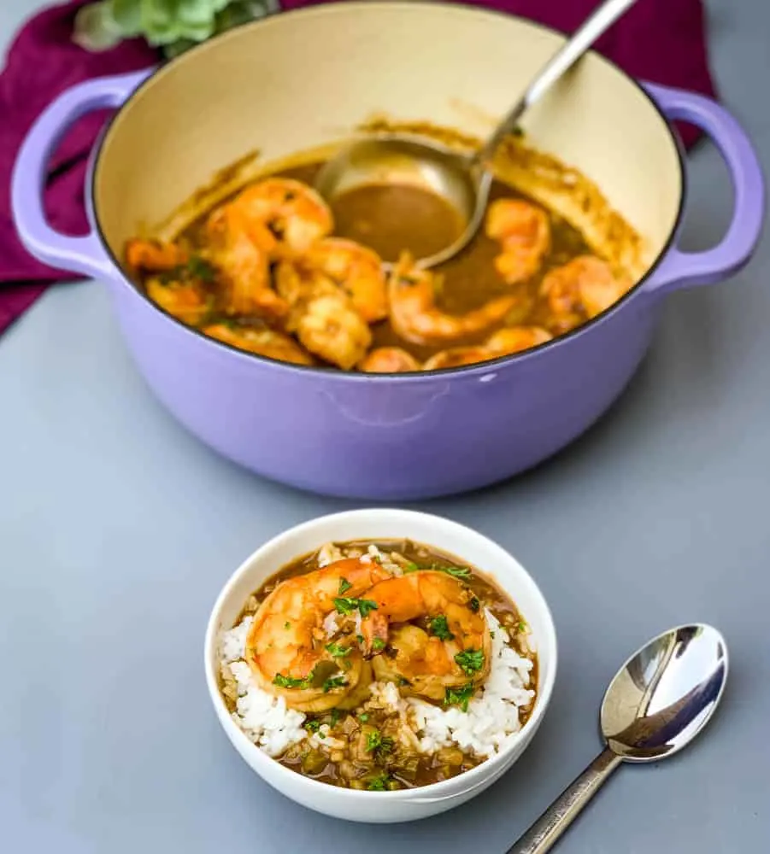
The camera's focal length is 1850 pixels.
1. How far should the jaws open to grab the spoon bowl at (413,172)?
about 7.6 cm
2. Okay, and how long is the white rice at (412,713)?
about 9.7 cm
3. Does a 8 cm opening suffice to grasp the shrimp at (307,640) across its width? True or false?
true
